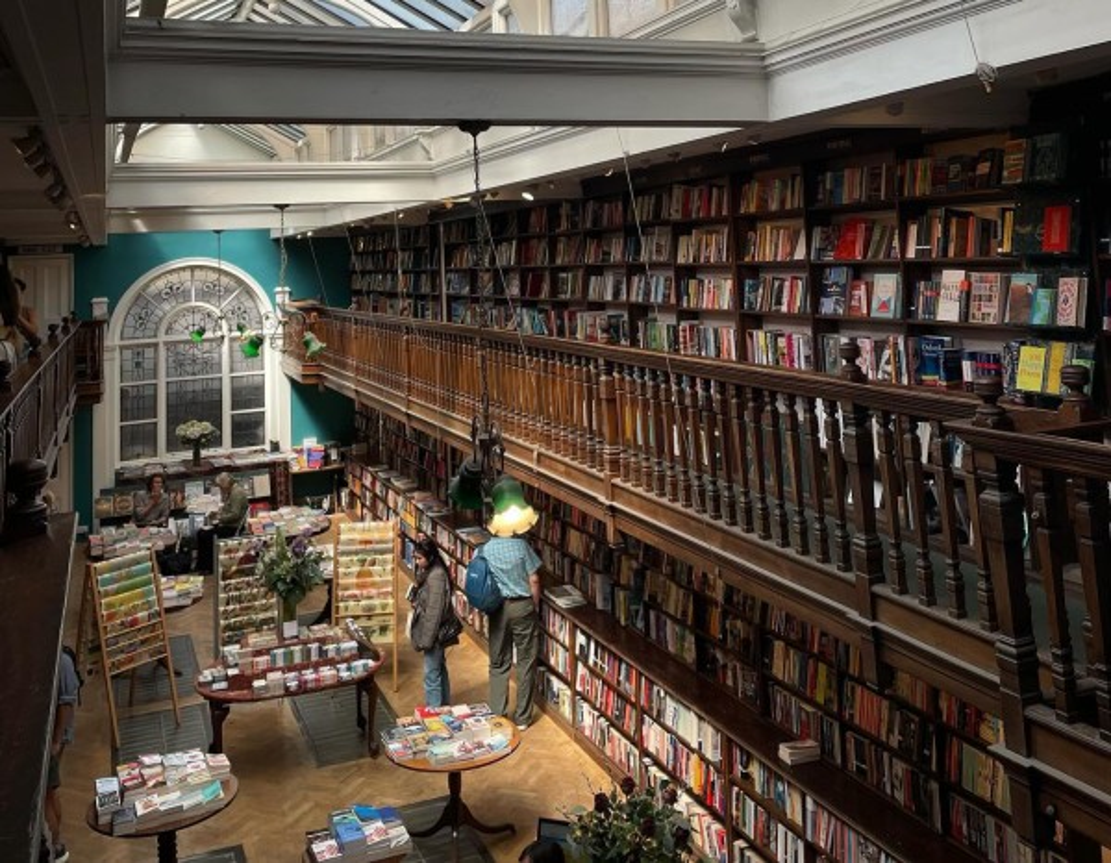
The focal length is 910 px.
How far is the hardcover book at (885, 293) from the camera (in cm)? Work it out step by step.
Endpoints: (885, 272), (885, 318)
True span ≈ 23.3 cm
Span in pixels = 318 - 272 = 46 px
Distance = focal length · true span / span in pixels = 910 · 23.3 / 46 = 460.9 cm
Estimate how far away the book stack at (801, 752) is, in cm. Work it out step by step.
Endpoints: (778, 756), (820, 749)
True span ≈ 22.1 cm
Span in pixels = √((820 - 778)² + (756 - 749)²) = 43 px
Distance = focal length · true span / span in pixels = 910 · 22.1 / 43 = 467.7 cm
